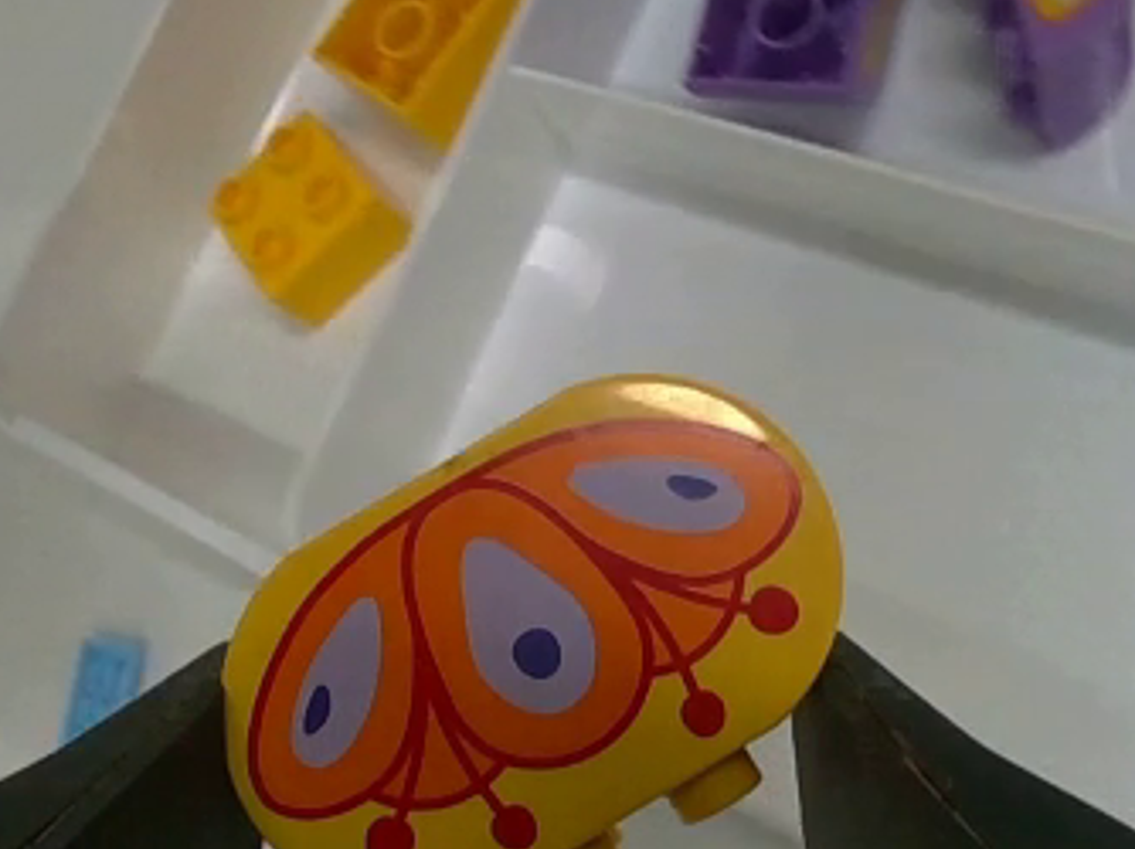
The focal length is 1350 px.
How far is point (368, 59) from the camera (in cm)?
29.0
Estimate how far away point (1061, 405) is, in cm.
23.0
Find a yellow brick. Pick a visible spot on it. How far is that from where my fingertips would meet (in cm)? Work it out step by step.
Where the fingertips would meet: pixel (534, 665), depth ~ 14.9 cm
Yellow brick: pixel (314, 229), depth ~ 27.9 cm
Ahead = object depth - fingertip depth = 27.9 - 14.9 = 13.0 cm
Right of the fingertips ~ -5.0 cm
Down from the fingertips ~ -7.4 cm
Straight-line distance = sqrt(ahead**2 + right**2 + down**2) = sqrt(13.0**2 + (-5.0)**2 + (-7.4)**2) = 15.8 cm
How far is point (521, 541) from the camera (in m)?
0.127
